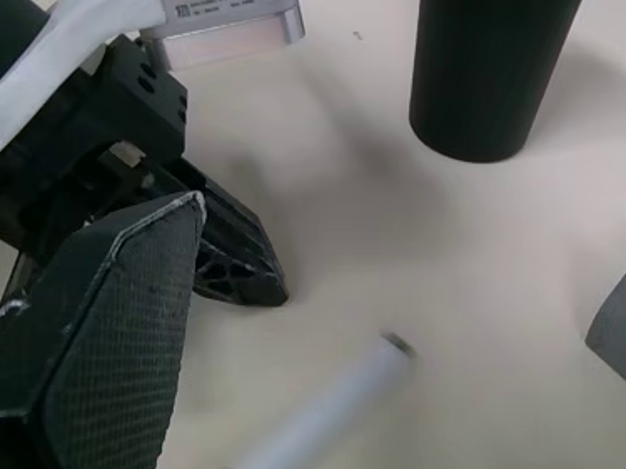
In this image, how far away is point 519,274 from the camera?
0.809 feet

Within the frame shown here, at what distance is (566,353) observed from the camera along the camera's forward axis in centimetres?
22.3

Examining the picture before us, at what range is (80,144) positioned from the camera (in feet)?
0.571

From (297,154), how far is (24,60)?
15.1 cm

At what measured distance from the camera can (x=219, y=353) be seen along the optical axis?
0.708ft

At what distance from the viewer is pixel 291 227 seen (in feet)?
0.847

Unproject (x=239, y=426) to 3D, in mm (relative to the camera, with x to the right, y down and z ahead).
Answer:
(-20, 54, 197)

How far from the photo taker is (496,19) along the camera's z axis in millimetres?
242

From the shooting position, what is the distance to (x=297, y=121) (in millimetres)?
311

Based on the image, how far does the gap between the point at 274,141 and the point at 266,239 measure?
0.255 feet

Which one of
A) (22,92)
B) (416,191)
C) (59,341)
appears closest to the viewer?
(59,341)

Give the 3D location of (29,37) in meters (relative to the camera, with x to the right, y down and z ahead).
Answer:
(-0.071, -0.050, 0.168)

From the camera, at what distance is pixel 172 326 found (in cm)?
9.1

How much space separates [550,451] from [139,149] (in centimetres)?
14.7

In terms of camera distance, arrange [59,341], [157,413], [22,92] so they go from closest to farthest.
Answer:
[59,341], [157,413], [22,92]

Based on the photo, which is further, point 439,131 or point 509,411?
point 439,131

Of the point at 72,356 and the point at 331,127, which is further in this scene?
the point at 331,127

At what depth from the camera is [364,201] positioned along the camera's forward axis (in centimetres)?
27.3

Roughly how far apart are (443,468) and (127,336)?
0.140 metres

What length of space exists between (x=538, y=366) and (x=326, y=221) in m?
0.096

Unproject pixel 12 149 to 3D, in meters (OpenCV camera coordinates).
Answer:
(-0.075, -0.022, 0.171)

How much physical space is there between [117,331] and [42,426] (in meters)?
0.015

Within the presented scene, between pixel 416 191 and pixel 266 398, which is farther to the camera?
pixel 416 191
